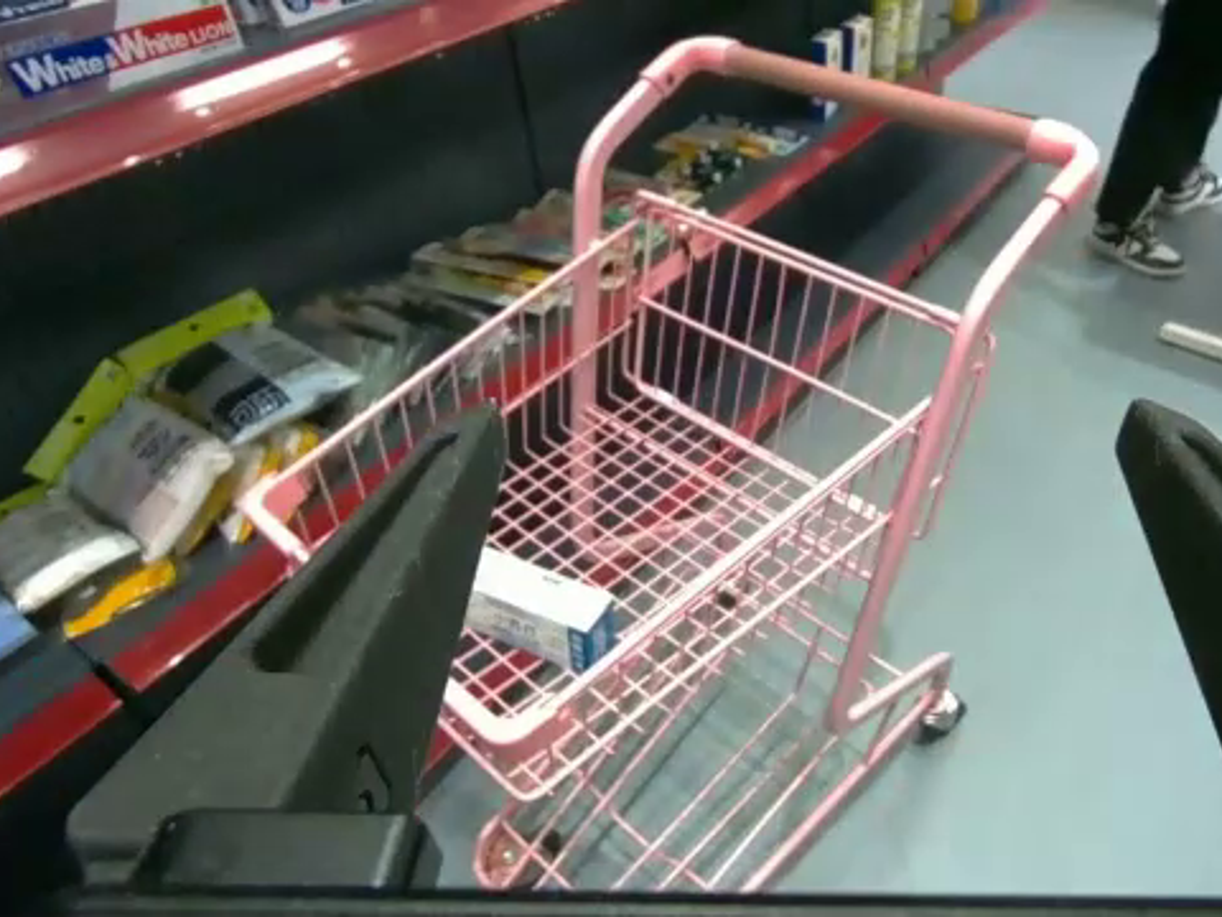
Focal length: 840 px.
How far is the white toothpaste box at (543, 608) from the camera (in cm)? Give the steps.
Actual span ≈ 5.8 cm
Opposite edges: (528, 649), (557, 573)
Span in pixels = √((557 − 528)² + (649 − 573)²) = 81 px
Depth = focal length × actual span / span in pixels = 840 × 5.8 / 81 = 60.1 cm
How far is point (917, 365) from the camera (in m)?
1.78
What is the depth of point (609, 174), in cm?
137.9
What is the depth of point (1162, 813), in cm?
112.2
